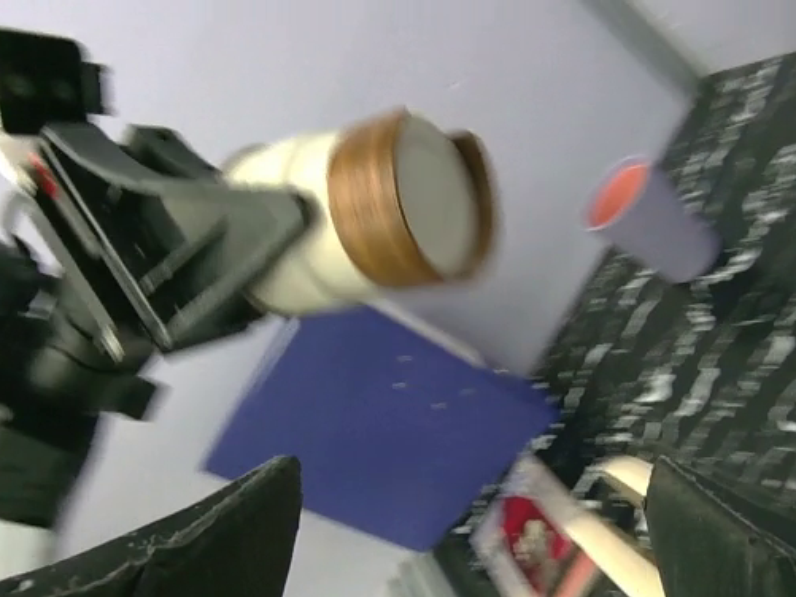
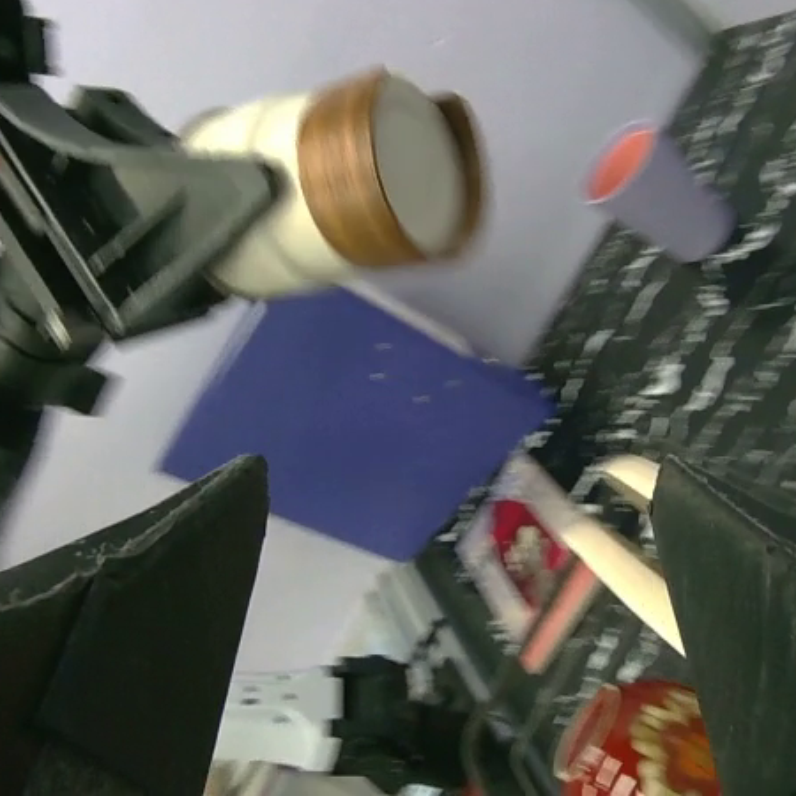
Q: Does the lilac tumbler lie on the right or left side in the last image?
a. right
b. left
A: a. right
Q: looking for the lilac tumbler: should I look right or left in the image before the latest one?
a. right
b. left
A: a. right
